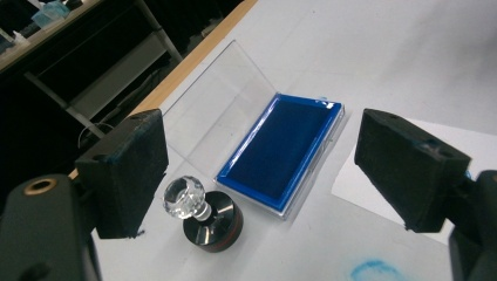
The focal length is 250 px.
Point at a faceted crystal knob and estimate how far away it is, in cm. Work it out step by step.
Pixel: (185, 204)
Opposite edges: (166, 208), (204, 194)
Size in pixels = √((204 − 166)² + (208 − 194)²) = 40 px
Actual size ≈ 3.1 cm
Depth = focal length × actual size / size in pixels = 250 × 3.1 / 40 = 19.4 cm
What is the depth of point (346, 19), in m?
0.392
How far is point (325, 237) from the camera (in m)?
0.207
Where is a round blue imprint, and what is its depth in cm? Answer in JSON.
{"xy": [375, 269], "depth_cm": 18.0}
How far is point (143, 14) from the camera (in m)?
1.639
